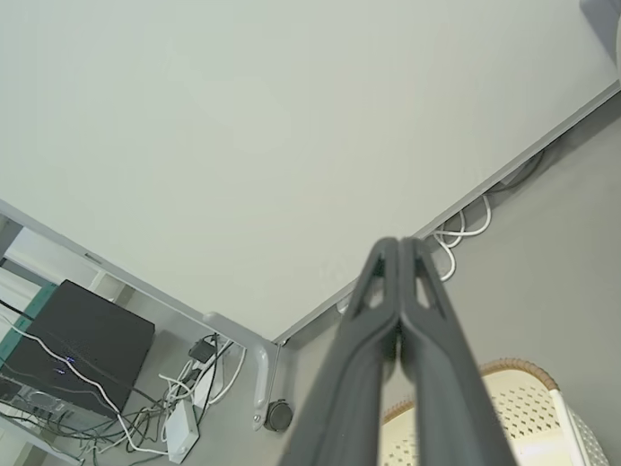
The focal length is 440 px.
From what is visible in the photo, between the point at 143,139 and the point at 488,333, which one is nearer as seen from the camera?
the point at 488,333

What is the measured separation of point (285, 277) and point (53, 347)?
1.310 meters

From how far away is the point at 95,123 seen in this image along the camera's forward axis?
778 millimetres

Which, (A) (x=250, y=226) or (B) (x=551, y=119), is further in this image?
(A) (x=250, y=226)

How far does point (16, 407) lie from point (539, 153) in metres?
1.981

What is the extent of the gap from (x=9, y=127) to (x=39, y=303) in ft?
4.939

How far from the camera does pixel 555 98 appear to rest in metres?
0.668

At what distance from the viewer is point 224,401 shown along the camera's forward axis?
1.288 metres

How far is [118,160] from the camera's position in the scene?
0.816 m

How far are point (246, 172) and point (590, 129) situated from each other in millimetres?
639

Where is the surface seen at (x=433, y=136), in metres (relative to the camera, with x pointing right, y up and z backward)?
(0.210, 0.166, -0.733)

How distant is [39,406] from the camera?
181.5cm

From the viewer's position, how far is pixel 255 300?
3.293 feet

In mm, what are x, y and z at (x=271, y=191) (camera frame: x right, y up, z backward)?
(-69, 75, -829)

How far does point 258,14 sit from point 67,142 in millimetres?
391

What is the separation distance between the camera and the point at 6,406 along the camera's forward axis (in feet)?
6.319

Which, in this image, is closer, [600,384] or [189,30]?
[600,384]

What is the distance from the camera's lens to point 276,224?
2.869 feet

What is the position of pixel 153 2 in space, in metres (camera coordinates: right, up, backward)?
(-0.216, 0.321, -0.653)

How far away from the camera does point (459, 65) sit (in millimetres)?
655

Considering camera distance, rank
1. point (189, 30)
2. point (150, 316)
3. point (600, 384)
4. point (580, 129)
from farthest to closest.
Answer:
point (150, 316)
point (580, 129)
point (189, 30)
point (600, 384)

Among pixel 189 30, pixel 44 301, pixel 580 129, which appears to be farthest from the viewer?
pixel 44 301

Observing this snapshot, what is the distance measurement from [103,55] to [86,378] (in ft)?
4.960
